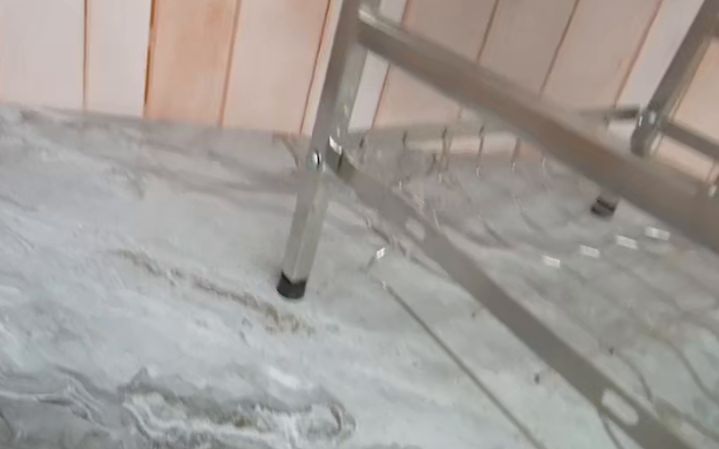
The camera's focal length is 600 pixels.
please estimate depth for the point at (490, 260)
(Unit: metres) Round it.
0.43 m or so.

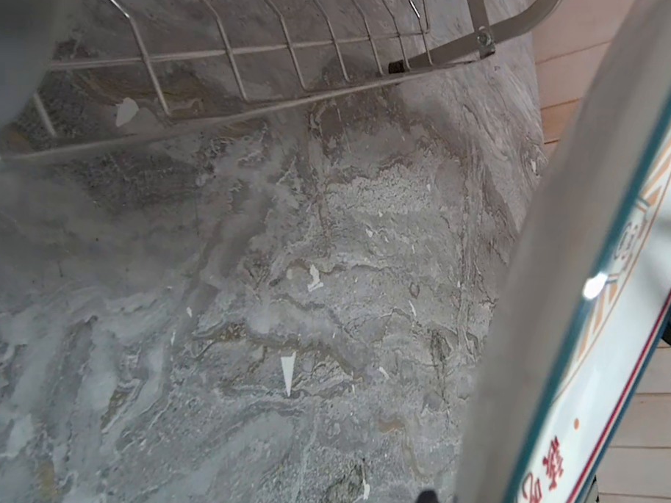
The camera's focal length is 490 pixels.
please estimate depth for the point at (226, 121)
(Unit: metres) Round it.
0.25 m or so.

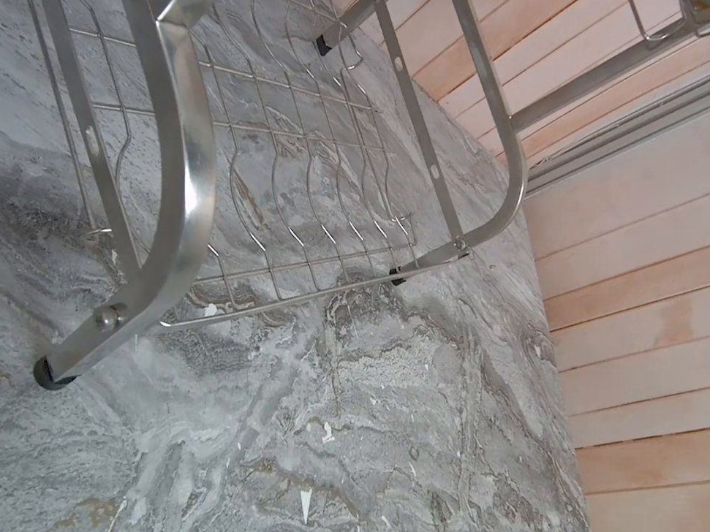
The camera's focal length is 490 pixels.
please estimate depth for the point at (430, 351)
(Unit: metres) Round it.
0.47 m or so.

